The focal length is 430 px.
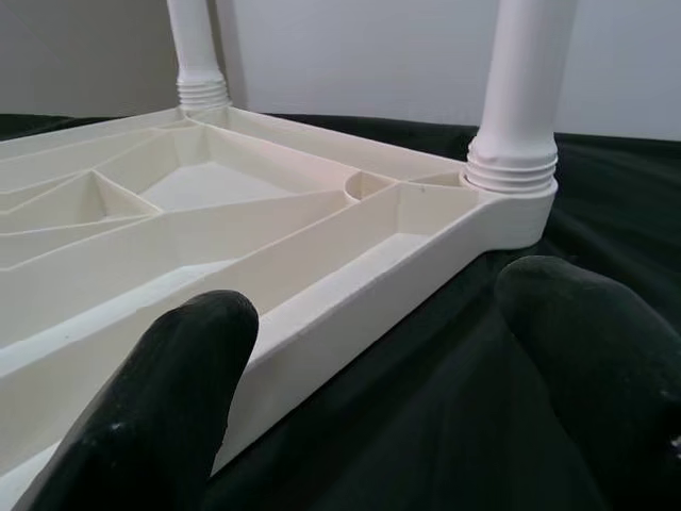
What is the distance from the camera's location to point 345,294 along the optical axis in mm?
158

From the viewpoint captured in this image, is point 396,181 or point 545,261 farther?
point 396,181

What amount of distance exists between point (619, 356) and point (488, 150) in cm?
19.2

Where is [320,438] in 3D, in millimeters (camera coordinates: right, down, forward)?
(-7, 66, 151)

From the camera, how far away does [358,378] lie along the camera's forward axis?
0.566 ft

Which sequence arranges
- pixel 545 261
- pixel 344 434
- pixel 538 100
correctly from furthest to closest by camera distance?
1. pixel 538 100
2. pixel 344 434
3. pixel 545 261

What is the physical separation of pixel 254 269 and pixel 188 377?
117 mm

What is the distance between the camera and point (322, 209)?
25.1cm

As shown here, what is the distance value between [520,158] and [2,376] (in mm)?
240

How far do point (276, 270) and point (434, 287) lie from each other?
0.077 meters

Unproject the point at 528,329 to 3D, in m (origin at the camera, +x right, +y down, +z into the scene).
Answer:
(0.039, 0.016, 0.089)

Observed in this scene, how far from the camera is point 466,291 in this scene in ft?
0.733

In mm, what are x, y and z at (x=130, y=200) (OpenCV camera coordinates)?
(-113, -26, 231)

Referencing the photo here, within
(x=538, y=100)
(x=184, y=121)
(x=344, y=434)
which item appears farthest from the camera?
(x=184, y=121)

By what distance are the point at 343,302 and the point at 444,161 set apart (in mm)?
155

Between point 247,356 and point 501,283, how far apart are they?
0.062 meters

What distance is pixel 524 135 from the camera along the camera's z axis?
232mm

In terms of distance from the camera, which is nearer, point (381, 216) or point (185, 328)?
point (185, 328)

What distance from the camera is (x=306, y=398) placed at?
16.1 cm

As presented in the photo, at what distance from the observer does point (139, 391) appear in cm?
6.1

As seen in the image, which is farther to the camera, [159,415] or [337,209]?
[337,209]

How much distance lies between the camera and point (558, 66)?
8.58 inches

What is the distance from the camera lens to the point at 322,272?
0.703ft
